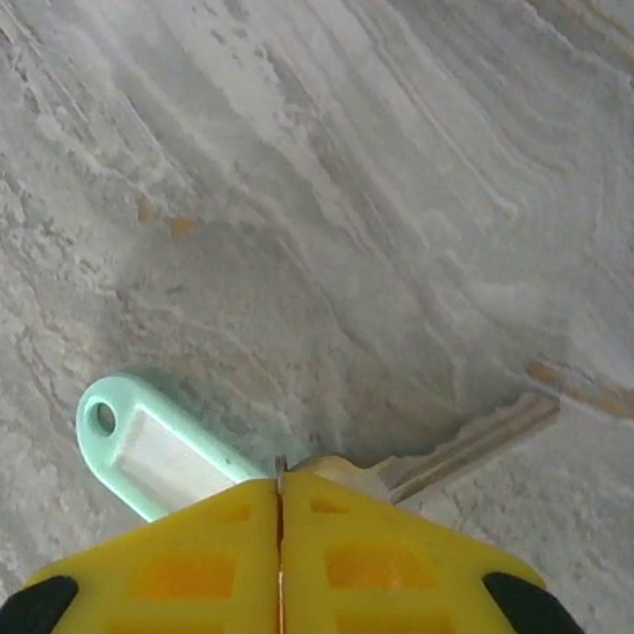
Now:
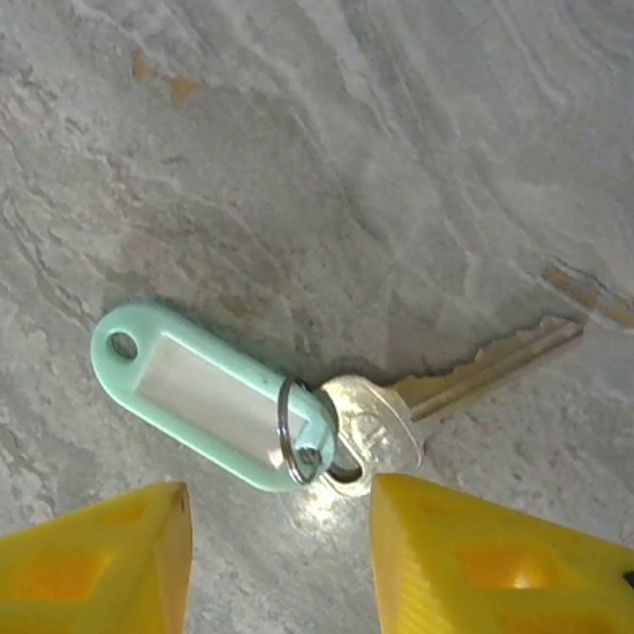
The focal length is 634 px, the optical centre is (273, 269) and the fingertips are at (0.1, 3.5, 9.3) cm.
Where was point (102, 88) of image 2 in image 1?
[112, 231]
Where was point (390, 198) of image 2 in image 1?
[373, 309]
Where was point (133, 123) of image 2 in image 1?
[139, 260]
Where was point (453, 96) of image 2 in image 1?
[418, 213]
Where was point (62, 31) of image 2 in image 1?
[79, 187]
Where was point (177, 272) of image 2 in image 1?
[181, 396]
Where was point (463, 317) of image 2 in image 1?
[457, 420]
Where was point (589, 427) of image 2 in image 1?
[607, 532]
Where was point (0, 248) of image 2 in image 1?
[17, 384]
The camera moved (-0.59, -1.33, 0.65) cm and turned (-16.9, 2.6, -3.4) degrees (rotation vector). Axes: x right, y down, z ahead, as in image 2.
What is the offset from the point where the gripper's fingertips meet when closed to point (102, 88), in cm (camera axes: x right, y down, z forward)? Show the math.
Same point in image 1: (112, 231)
Lens distortion: small
With the camera's turn undone = (112, 231) rotated by (16.9, -2.6, 3.4) degrees = (77, 21)
Disparity in y = 21 - 88 = -67 px
Pixels from centre = 21 - 269 = -248 px
Depth = (focal length · move down - pixels from centre · move ahead) / disparity = (634 · (-1.33) - (-248) · 0.65) / (-67) = (-843.22 - (-161.2)) / (-67) = -682.02 / (-67) = 10.2 cm
Right of the camera = (x - centre x) · depth / focal length = (102 - 273) · 10.2 / 634 = -2.8 cm
Down from the camera = (y - centre y) · depth / focal length = (88 - 269) · 10.2 / 634 = -2.9 cm
Offset = (right, down, depth) - fingertips = (-2.8, -2.9, 10.2) - (0.1, 3.5, 9.3) = (-2.9, -6.4, 0.9) cm
Between the fingers? no
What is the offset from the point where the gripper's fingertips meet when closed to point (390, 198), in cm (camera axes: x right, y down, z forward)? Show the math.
Same point in image 1: (373, 309)
Lens distortion: small
With the camera's turn undone = (373, 309) rotated by (16.9, -2.6, 3.4) degrees = (349, 125)
Disparity in y = 125 - 198 = -73 px
Pixels from centre = 125 - 269 = -144 px
Depth = (focal length · move down - pixels from centre · move ahead) / disparity = (634 · (-1.33) - (-144) · 0.65) / (-73) = (-843.22 - (-93.6)) / (-73) = -749.62 / (-73) = 10.3 cm
Right of the camera = (x - centre x) · depth / focal length = (390 - 273) · 10.3 / 634 = 1.9 cm
Down from the camera = (y - centre y) · depth / focal length = (198 - 269) · 10.3 / 634 = -1.2 cm
Offset = (right, down, depth) - fingertips = (1.9, -1.2, 10.3) - (0.1, 3.5, 9.3) = (1.8, -4.7, 1.0) cm
Between the fingers? no
